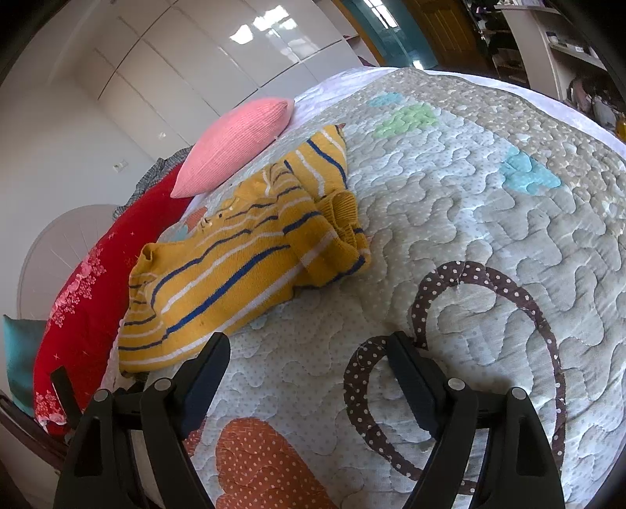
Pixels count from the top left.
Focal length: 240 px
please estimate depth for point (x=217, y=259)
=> 16.3 cm.
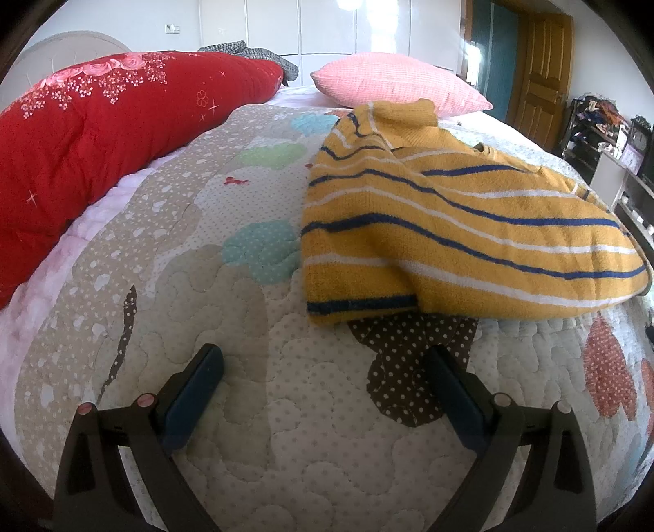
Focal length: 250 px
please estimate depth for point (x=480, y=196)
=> 14.2 cm.
